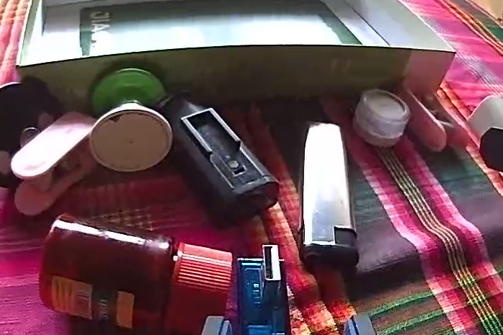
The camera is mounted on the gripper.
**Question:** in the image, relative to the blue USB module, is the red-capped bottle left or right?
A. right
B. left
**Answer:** B

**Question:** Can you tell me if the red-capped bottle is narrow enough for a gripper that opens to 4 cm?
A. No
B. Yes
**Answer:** B

